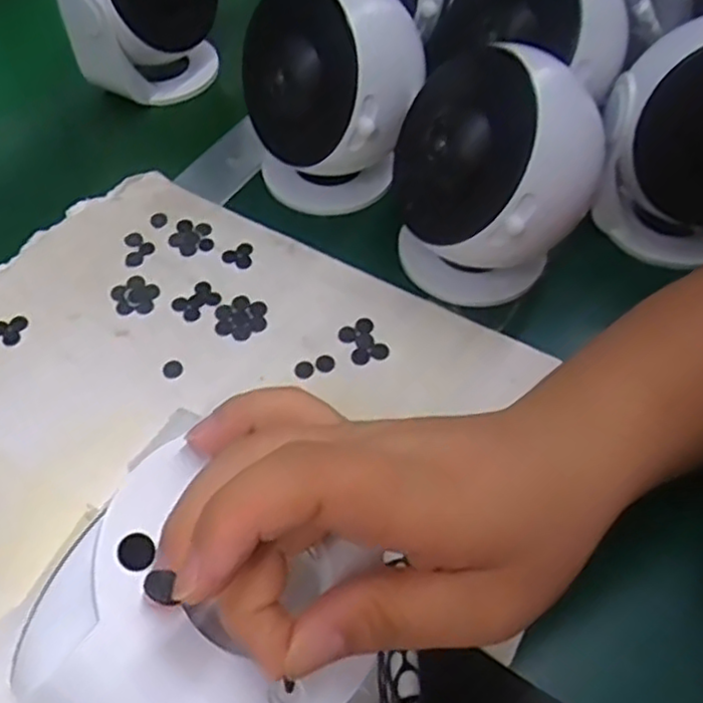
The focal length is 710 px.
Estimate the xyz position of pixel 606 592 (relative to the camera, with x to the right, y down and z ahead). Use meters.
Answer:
(0.143, 0.135, 0.400)

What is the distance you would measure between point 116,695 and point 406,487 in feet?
0.296

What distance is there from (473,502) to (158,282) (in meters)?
0.287

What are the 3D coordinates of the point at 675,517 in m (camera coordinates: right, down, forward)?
(0.163, 0.083, 0.357)

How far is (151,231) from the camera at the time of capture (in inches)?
16.86

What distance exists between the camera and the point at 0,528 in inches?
12.79

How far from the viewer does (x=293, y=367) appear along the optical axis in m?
0.374

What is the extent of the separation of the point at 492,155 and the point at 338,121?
92 millimetres

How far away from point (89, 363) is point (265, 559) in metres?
0.239

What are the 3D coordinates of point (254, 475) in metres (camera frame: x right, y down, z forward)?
(-0.021, 0.027, 0.154)

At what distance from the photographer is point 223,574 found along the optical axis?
0.147 metres

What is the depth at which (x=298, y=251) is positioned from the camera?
1.394 feet

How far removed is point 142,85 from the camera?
0.497 m

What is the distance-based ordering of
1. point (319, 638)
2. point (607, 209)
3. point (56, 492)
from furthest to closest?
point (607, 209) → point (56, 492) → point (319, 638)

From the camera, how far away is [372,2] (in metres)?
0.377

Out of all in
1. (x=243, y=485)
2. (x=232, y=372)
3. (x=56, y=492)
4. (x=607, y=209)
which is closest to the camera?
(x=243, y=485)

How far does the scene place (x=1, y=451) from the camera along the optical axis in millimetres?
344

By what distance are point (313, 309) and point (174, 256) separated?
92mm

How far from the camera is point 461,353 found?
0.378 meters

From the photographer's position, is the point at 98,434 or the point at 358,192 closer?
the point at 98,434

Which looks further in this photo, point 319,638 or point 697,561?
point 697,561

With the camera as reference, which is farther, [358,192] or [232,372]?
[358,192]

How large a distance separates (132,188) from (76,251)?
2.26 inches
